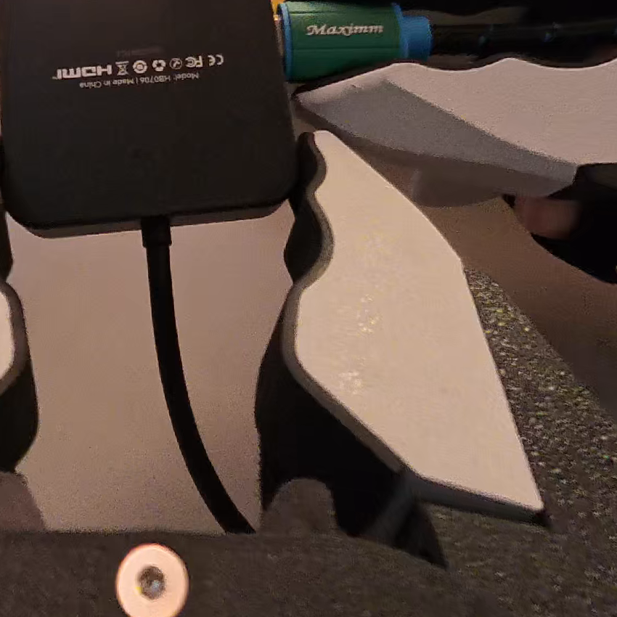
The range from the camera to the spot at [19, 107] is 10.3 centimetres.
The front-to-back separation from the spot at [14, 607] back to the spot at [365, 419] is 2.5 centimetres.
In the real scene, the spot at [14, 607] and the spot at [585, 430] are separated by 6.4 centimetres, point to point.
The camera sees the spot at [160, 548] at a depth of 5.6 centimetres.
